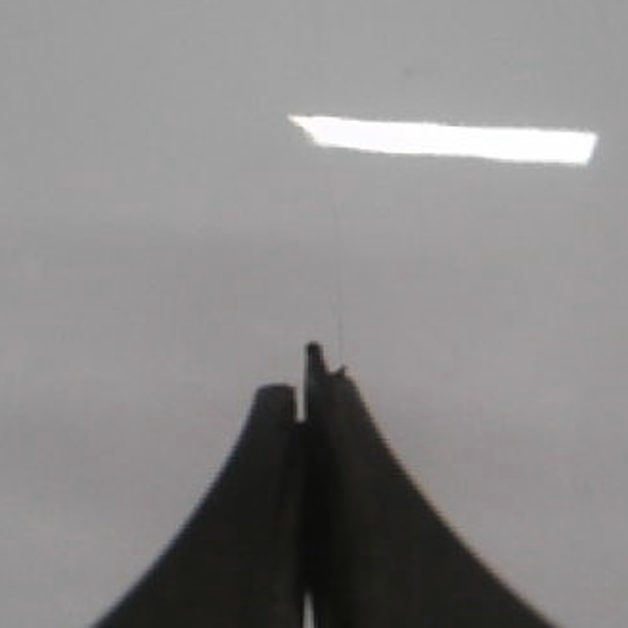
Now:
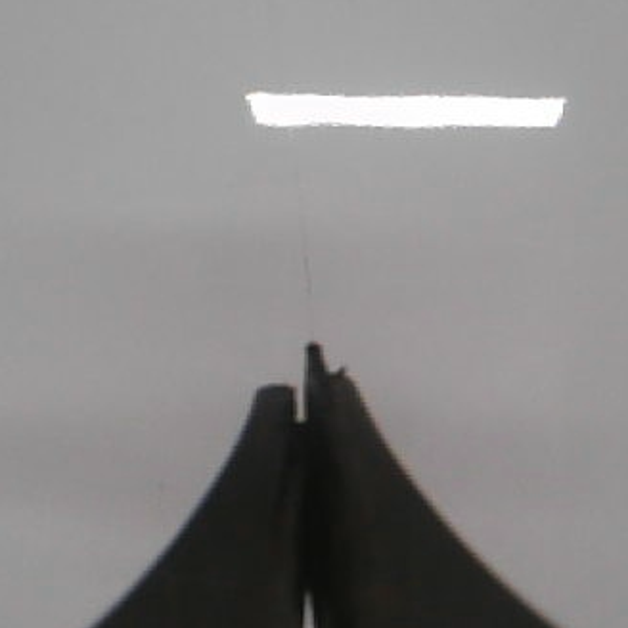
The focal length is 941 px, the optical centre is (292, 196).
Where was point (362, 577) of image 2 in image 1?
on the gripper
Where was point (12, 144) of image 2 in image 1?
[69, 202]
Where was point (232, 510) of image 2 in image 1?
on the gripper
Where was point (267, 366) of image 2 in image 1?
hidden
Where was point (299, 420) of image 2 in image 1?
on the gripper
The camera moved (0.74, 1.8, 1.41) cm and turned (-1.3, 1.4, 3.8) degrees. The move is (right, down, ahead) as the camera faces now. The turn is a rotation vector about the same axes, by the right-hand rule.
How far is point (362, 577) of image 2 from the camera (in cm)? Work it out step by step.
Match in image 1: it moves with the camera, so can't triangulate
Estimated depth: about 7.3 cm
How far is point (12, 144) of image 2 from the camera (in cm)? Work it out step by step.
Match in image 1: (69, 202)
Lens distortion: small
Without the rotation = (69, 202) rotated by (1.3, -1.4, -3.8) degrees = (45, 196)
Parallax in y = 196 - 144 = 52 px
Pixels from centre = 196 - 196 = 0 px
Depth = (focal length * move down - pixels from centre * move ahead) / parallax = (941 * 1.8 - 0 * 1.41) / 52 = (1693.8 - 0) / 52 = 1693.8 / 52 = 32.6 cm
